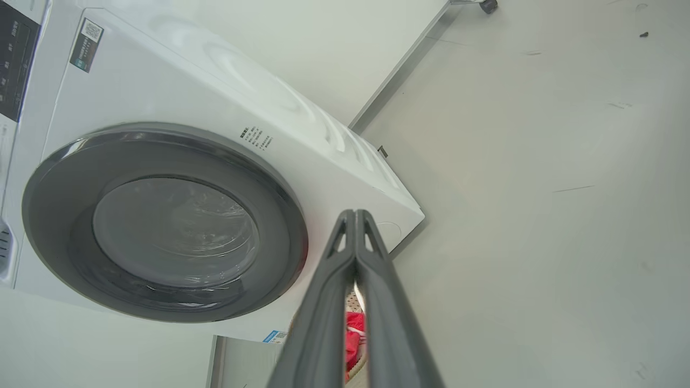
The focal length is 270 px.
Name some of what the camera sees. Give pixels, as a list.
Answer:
- door (281, 226)

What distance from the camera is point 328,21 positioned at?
76.0 cm
